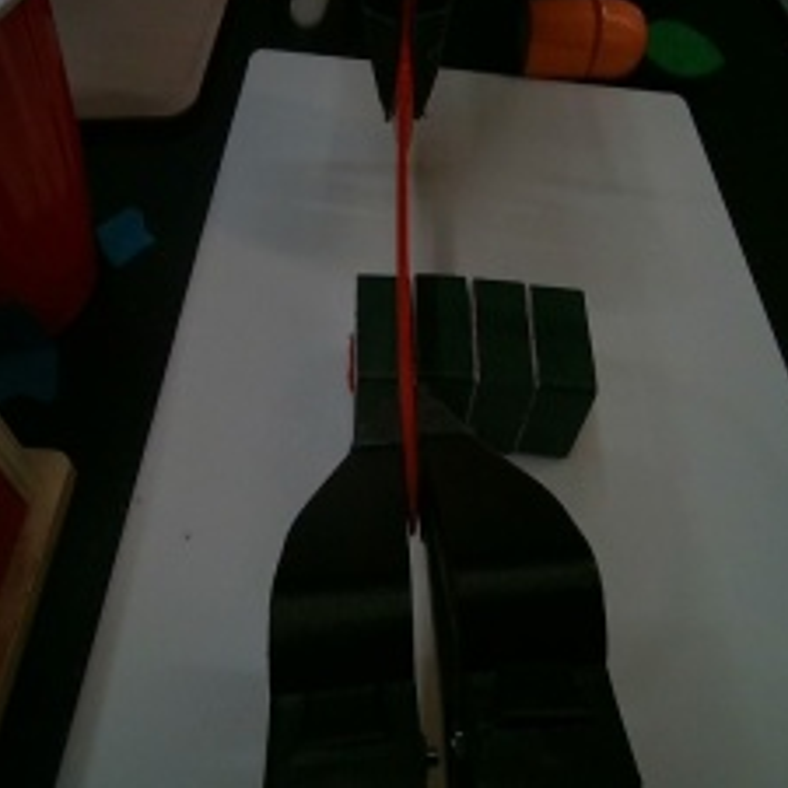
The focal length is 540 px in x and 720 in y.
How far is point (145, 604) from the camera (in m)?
0.177
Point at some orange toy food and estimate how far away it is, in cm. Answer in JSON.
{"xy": [583, 33], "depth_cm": 33.3}
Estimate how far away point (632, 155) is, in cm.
31.2
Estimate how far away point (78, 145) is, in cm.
21.2
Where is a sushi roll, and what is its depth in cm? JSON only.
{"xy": [471, 362], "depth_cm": 18.0}
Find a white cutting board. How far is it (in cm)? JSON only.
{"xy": [681, 523], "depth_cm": 20.3}
